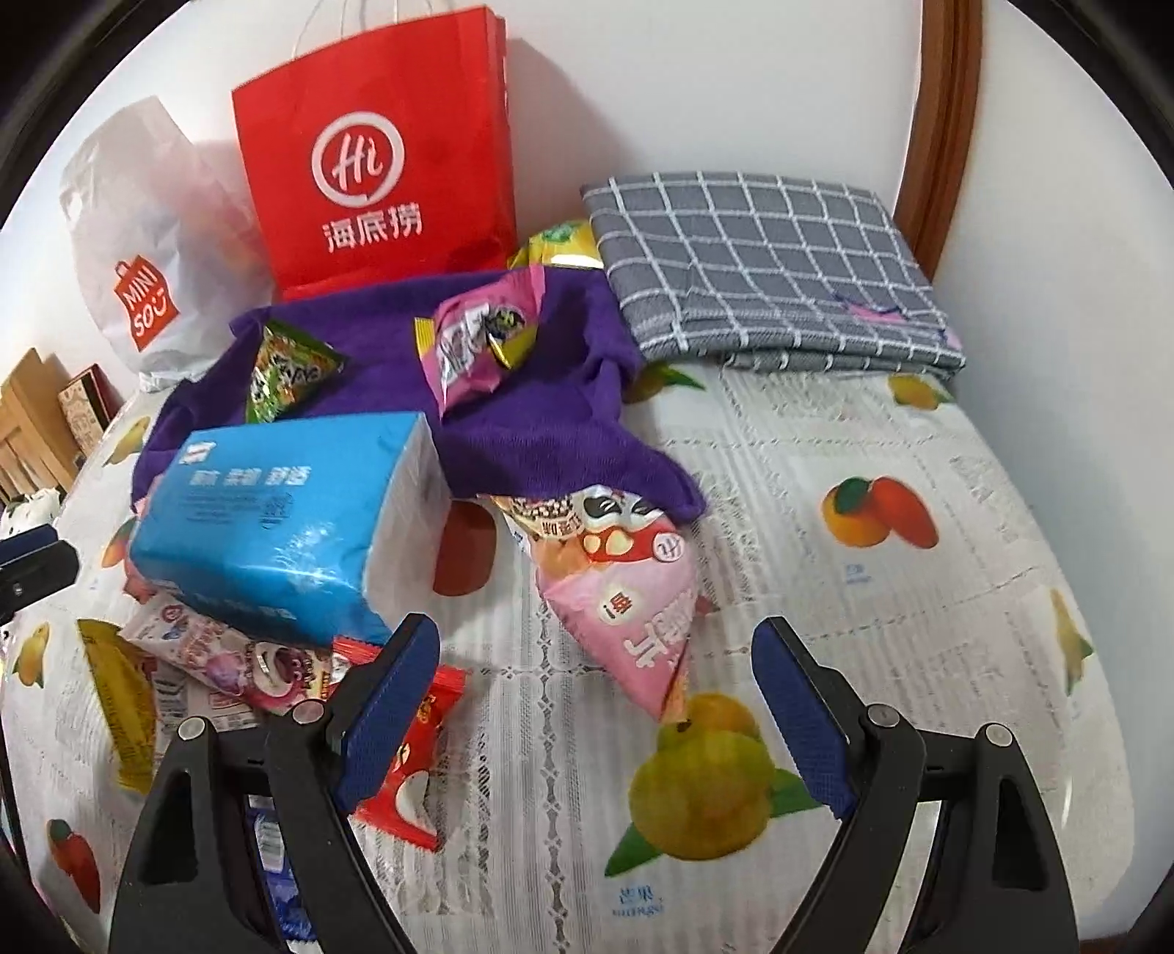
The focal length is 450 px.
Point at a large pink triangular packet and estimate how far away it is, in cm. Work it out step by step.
Pixel: (624, 588)
Edges: (559, 620), (674, 525)
Span in the image = √((674 − 559)² + (620 − 525)²) = 149 px
Real span ≈ 5.0 cm
Depth = focal length × real span ÷ span in the image = 450 × 5.0 ÷ 149 = 15.1 cm
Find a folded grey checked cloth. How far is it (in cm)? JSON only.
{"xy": [764, 272], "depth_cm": 32.4}
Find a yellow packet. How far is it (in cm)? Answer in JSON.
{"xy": [562, 243], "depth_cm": 33.9}
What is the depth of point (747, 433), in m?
0.252
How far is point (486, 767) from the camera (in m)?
0.138
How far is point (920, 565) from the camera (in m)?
0.191
